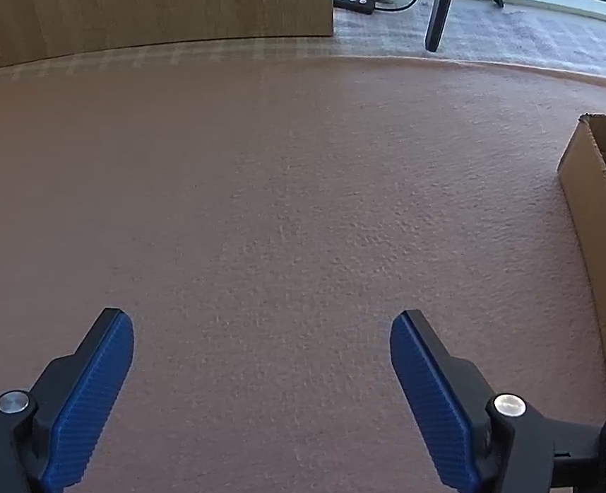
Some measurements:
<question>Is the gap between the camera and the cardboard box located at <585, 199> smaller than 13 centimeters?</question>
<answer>nope</answer>
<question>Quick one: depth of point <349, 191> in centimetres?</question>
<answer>I'd estimate 33.2 centimeters.</answer>
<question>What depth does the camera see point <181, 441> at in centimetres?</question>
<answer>It's about 23.4 centimeters away.</answer>
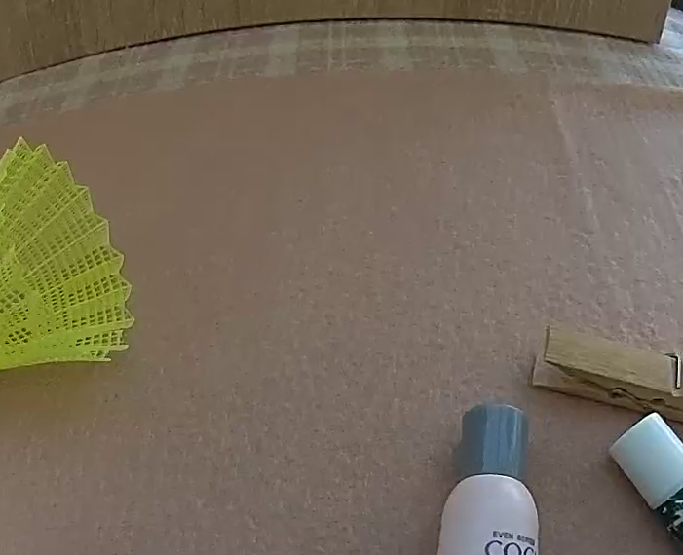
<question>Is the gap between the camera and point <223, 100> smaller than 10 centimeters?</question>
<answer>nope</answer>
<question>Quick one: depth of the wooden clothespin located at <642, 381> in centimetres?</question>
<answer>I'd estimate 12.9 centimeters.</answer>
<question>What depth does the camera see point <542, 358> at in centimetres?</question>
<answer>It's about 14.2 centimeters away.</answer>
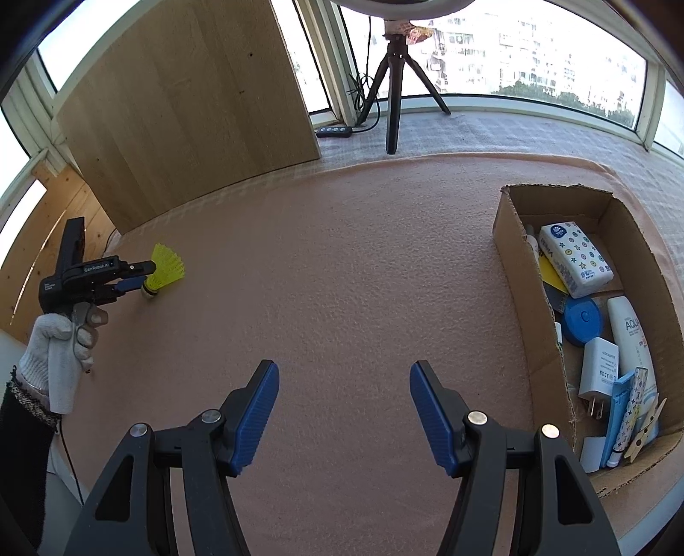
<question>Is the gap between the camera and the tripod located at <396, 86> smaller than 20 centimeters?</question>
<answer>nope</answer>
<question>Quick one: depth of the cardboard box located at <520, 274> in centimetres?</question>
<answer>I'd estimate 17.9 centimeters.</answer>
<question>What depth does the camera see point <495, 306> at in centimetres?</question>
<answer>It's about 20.7 centimeters away.</answer>
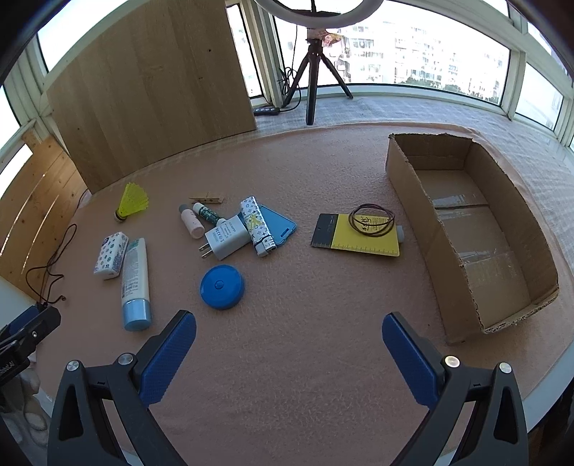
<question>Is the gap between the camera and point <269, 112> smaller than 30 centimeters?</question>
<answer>nope</answer>
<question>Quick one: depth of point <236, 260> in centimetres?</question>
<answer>I'd estimate 25.4 centimeters.</answer>
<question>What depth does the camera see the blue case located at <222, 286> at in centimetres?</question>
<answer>It's about 22.6 centimeters away.</answer>
